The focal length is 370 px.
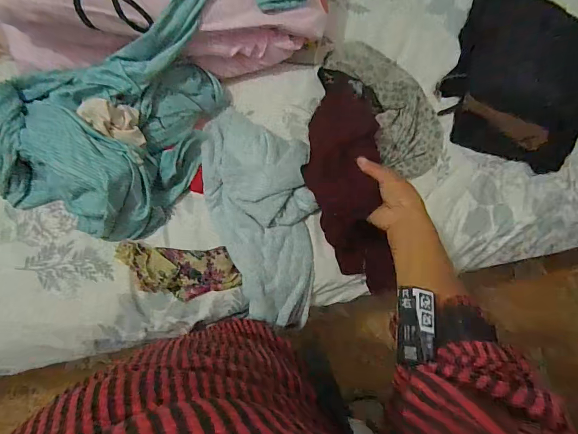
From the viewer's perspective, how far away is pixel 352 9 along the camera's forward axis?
2.786 ft

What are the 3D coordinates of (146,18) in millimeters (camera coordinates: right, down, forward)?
(-228, -318, 585)

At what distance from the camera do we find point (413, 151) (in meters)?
0.810

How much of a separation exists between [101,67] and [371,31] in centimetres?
57.6

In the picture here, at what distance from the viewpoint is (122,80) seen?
628 millimetres

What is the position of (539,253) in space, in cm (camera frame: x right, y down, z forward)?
(59.8, 8.7, 94.6)

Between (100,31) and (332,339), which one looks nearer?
(100,31)

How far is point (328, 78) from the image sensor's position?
0.781 metres

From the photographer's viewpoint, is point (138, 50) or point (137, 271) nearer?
point (138, 50)

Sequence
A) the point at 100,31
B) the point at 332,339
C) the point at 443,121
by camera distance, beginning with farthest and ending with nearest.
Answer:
the point at 332,339, the point at 443,121, the point at 100,31

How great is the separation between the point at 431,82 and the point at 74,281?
2.846ft

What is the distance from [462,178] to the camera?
86.9 centimetres

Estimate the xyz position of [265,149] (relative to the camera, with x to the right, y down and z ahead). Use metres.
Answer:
(-0.046, -0.129, 0.722)

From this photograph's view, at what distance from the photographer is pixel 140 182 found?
0.642 m

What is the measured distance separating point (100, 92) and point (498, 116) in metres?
0.831

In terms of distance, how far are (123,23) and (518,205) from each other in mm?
897

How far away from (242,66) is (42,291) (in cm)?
58.3

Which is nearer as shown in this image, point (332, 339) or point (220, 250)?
point (220, 250)

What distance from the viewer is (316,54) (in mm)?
809

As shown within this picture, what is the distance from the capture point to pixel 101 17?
1.828 feet

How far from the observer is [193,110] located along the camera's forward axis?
701 mm

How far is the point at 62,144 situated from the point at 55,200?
14.8cm

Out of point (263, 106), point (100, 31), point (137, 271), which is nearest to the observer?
point (100, 31)
